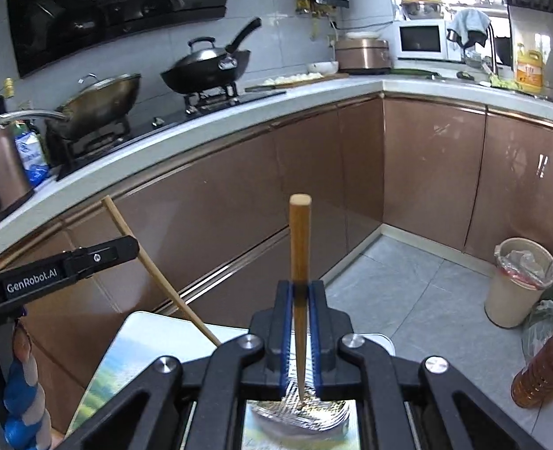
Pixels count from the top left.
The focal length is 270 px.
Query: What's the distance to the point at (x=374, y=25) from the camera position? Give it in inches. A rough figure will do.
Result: 49 inches
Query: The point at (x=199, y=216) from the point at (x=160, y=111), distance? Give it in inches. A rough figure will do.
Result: 25 inches
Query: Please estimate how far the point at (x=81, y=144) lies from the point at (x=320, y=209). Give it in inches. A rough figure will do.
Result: 32 inches
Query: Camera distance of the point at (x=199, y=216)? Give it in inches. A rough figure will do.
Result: 25 inches
